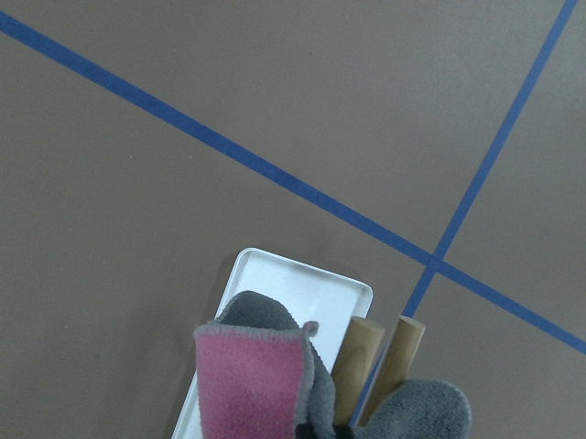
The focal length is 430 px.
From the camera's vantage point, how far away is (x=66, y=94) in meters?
0.248

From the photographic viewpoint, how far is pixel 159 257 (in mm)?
276

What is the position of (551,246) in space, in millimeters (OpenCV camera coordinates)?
(221, 21, 364)

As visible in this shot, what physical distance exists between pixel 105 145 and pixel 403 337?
0.203 m

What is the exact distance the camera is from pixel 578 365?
15.52 inches

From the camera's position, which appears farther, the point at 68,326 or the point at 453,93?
the point at 453,93

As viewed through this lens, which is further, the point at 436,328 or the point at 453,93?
the point at 436,328

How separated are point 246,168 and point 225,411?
17.3cm

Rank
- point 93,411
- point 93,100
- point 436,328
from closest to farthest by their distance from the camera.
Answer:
point 93,100 → point 93,411 → point 436,328

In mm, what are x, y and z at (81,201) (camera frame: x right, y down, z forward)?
(-129, -12, 259)

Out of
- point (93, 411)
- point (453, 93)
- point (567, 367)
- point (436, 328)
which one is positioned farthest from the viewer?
point (567, 367)

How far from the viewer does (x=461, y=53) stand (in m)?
0.314

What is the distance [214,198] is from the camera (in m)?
0.280

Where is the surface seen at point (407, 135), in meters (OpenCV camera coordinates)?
(0.084, -0.063, 0.312)

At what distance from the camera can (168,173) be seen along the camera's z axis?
27.0cm

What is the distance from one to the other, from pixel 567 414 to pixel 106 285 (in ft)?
1.391

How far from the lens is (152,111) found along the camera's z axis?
26.2cm

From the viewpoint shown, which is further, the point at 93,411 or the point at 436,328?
the point at 436,328

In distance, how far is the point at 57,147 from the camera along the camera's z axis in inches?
9.88

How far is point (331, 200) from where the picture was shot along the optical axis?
0.303 metres

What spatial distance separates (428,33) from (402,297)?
0.196 m

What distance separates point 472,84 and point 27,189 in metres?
0.311

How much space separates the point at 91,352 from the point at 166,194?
0.113 meters
